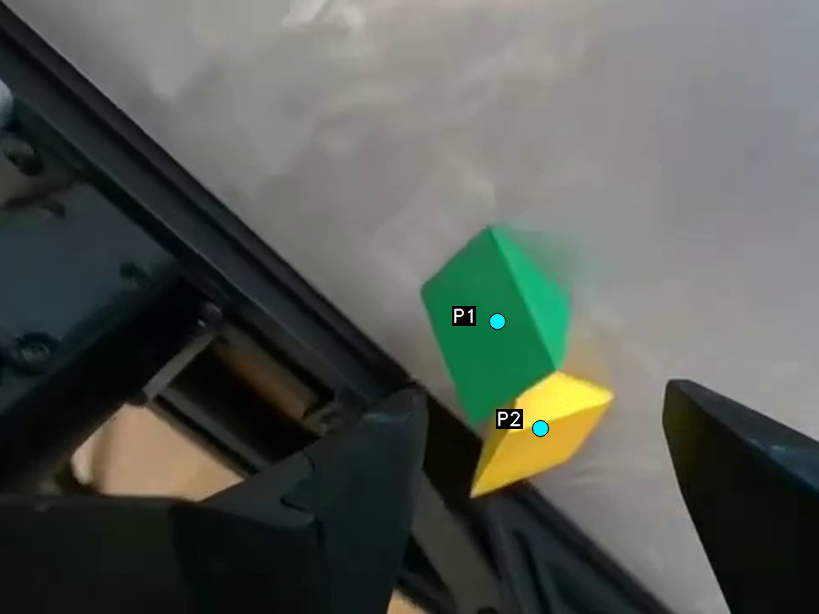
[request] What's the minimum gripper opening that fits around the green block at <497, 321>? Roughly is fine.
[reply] 0.03 metres
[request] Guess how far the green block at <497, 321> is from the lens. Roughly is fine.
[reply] 0.14 metres
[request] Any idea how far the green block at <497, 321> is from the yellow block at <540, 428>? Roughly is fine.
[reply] 0.03 metres
